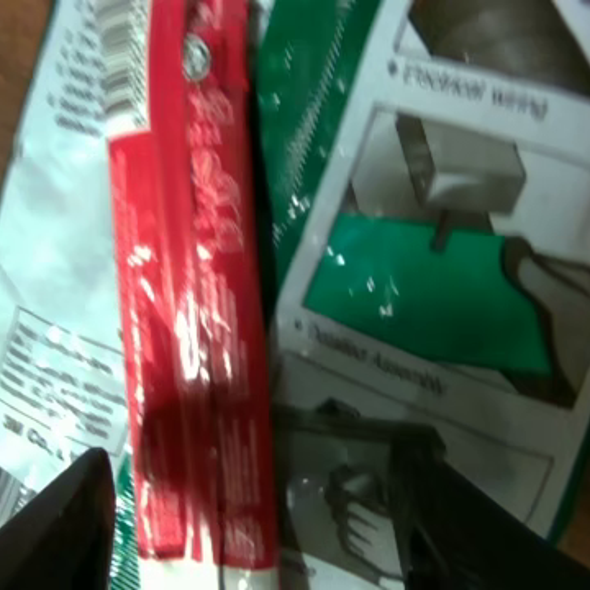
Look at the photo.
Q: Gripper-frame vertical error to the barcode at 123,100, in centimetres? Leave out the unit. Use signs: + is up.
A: 6.3
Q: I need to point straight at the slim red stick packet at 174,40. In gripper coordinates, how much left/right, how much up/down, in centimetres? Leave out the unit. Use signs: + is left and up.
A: 1.1, 7.3
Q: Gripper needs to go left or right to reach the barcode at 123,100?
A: left
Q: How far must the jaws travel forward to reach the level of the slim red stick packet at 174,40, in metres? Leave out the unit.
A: 0.033
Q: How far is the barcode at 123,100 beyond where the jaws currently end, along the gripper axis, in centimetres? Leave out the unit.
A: 3.2
